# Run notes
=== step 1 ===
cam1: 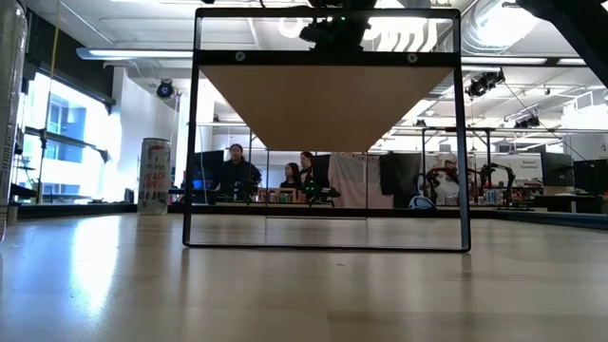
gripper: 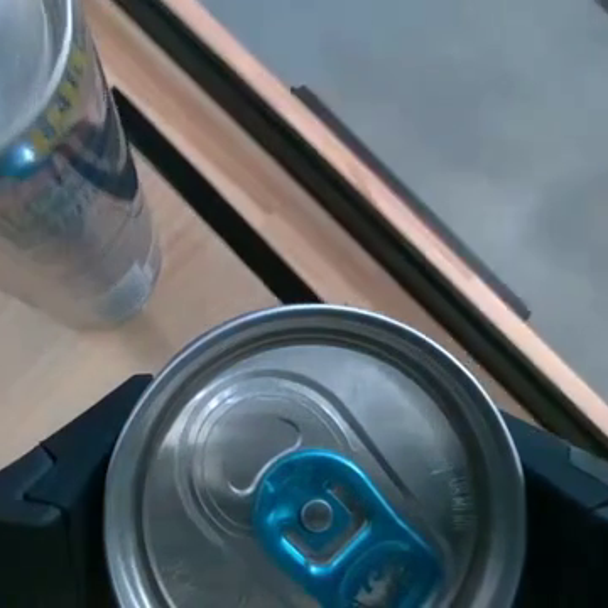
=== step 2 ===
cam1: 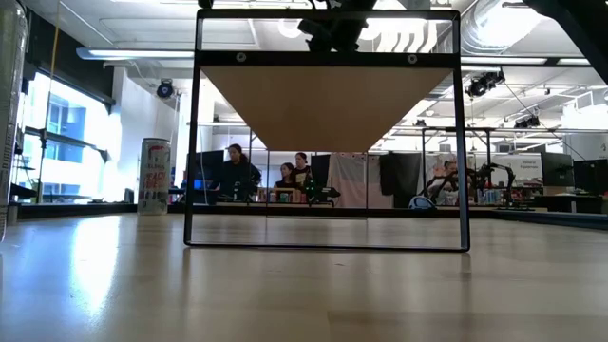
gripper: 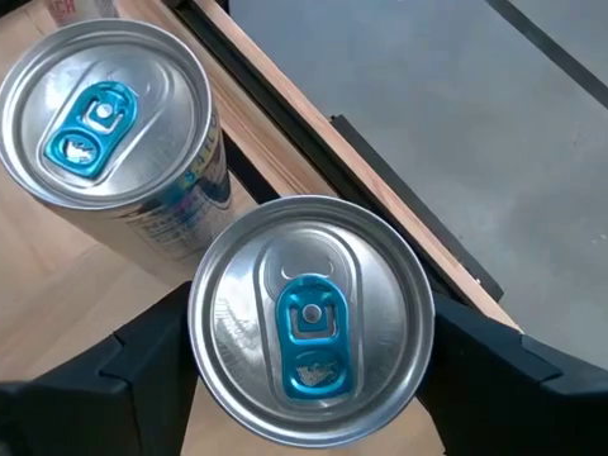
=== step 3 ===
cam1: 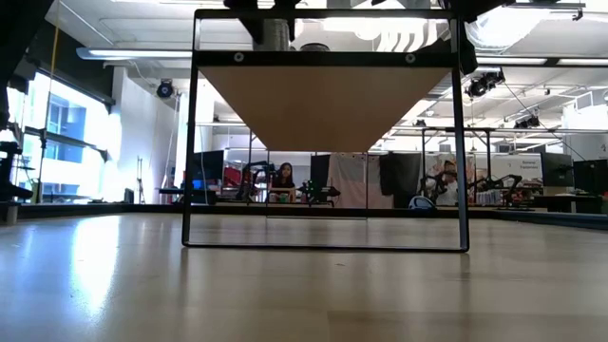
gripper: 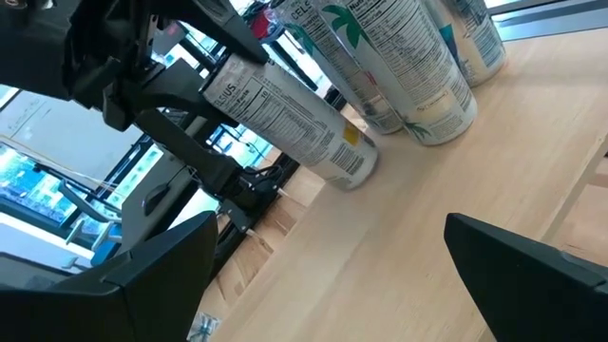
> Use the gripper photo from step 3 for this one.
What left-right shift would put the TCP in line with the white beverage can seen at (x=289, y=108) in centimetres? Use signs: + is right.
-2.6
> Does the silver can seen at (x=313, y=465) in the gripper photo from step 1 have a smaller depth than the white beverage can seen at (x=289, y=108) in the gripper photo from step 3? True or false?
True.
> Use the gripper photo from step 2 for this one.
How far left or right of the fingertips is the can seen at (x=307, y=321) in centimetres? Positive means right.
-0.3
